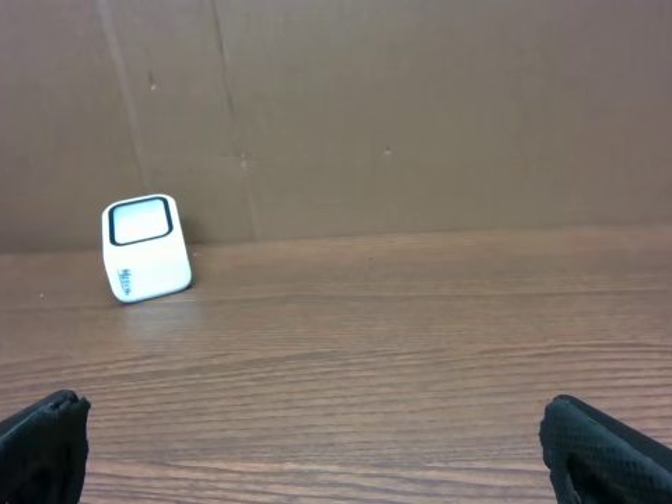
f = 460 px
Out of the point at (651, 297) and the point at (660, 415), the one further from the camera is the point at (651, 297).
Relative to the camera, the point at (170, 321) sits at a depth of 0.48 m.
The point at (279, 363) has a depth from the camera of 0.40 m.
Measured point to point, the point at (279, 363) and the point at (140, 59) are 0.42 m apart.
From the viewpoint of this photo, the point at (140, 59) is 0.56 m away.
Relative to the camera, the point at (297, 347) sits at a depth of 0.42 m.
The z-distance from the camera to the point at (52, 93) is 0.59 m.
